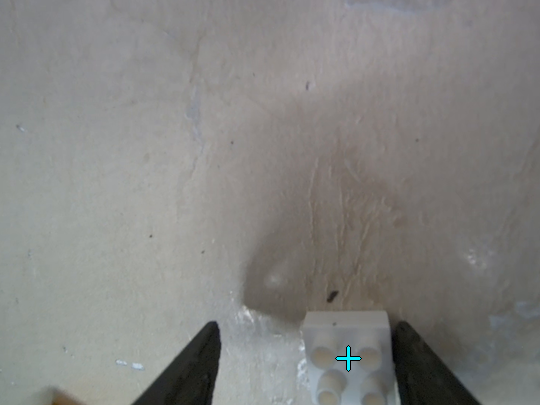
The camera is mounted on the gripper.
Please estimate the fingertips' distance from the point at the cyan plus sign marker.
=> 0.6 inches
